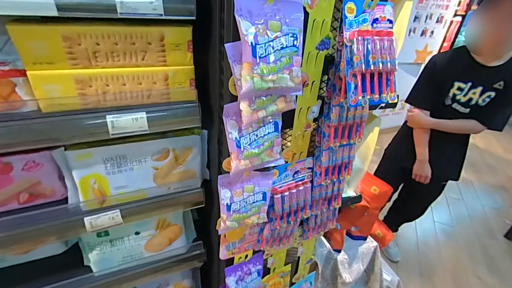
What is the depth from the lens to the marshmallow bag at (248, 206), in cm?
52.3
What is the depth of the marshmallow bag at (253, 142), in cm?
45.5
